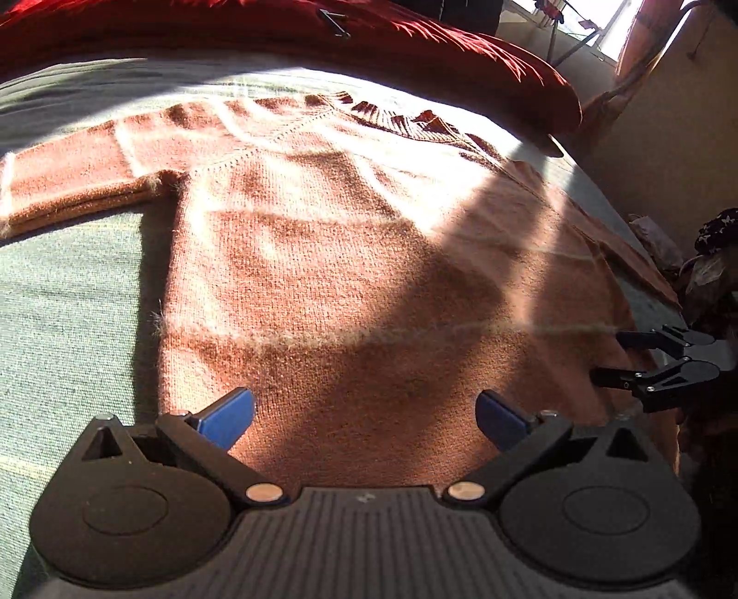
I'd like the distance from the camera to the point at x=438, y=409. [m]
0.172 m.
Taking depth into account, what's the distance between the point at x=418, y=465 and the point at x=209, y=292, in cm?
13.4 cm.
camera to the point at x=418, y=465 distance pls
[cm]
15.0 cm.
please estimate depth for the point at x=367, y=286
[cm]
20.3 cm.
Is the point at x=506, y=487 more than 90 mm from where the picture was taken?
No.
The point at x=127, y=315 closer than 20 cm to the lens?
Yes.
